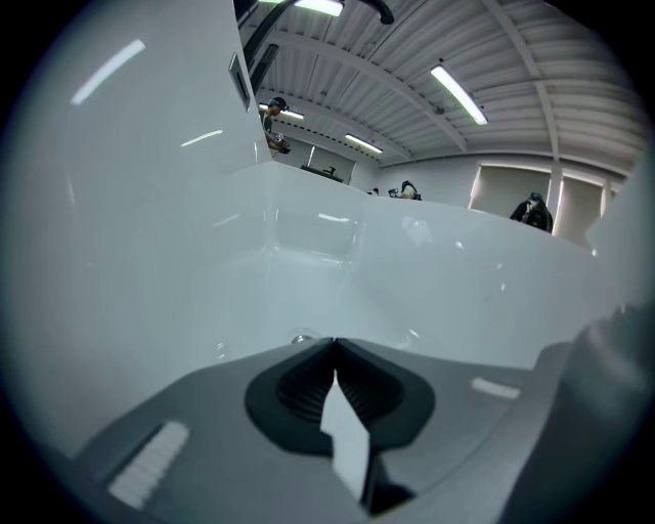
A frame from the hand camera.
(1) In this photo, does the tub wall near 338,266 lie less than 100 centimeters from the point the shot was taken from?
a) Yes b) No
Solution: a
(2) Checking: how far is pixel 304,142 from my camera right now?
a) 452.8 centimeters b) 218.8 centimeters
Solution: a
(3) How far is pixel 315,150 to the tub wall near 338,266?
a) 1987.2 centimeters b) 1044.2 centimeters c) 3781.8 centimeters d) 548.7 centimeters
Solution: d
